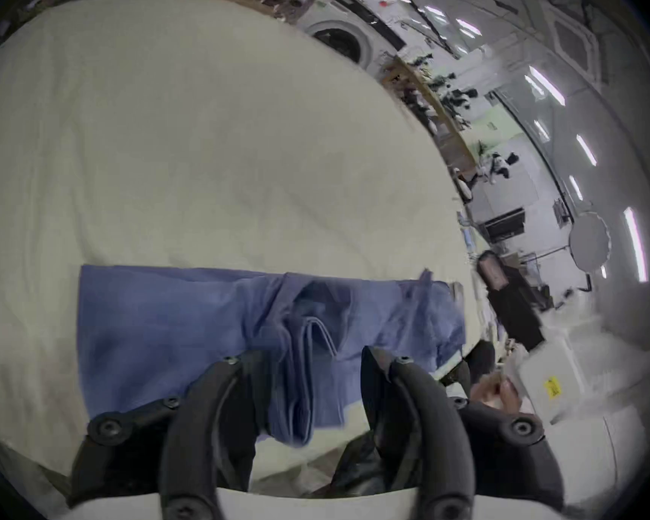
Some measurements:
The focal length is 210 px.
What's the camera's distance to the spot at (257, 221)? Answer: About 7.2in.
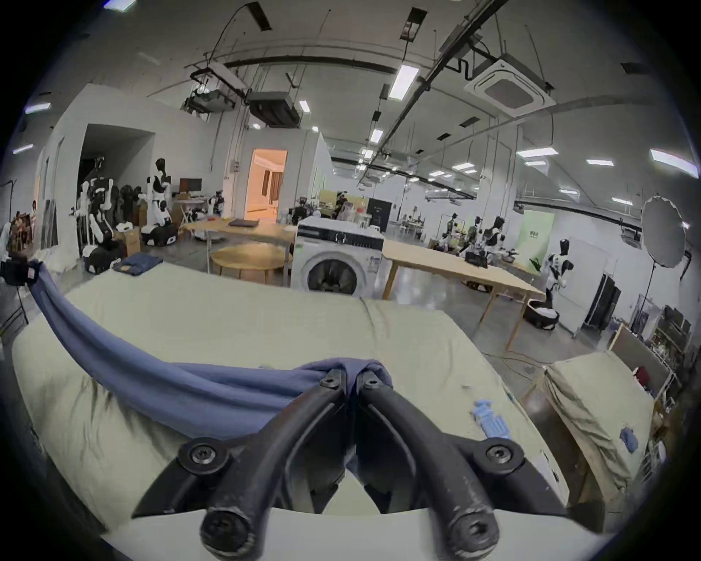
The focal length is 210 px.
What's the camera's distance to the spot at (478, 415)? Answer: About 17.1in.
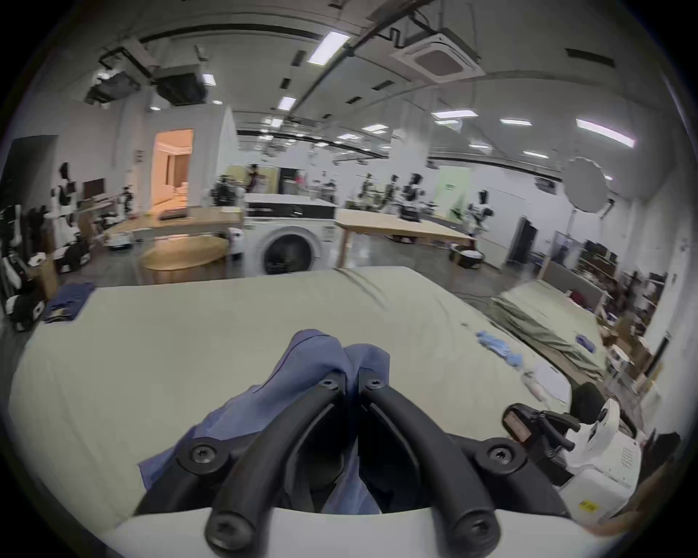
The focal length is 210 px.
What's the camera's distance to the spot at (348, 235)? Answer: About 57.2in.
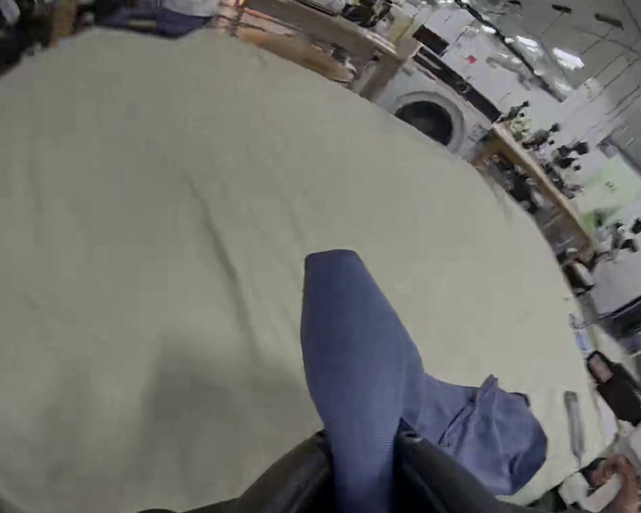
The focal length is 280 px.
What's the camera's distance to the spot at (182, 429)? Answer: About 7.1in.
